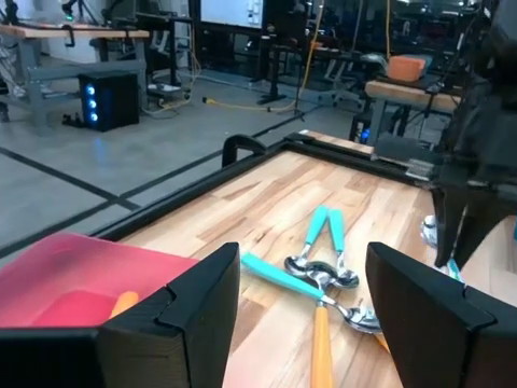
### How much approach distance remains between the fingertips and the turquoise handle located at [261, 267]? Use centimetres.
27.4

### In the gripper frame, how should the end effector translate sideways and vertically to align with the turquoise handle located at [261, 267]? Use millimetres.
left by 23 / down by 170

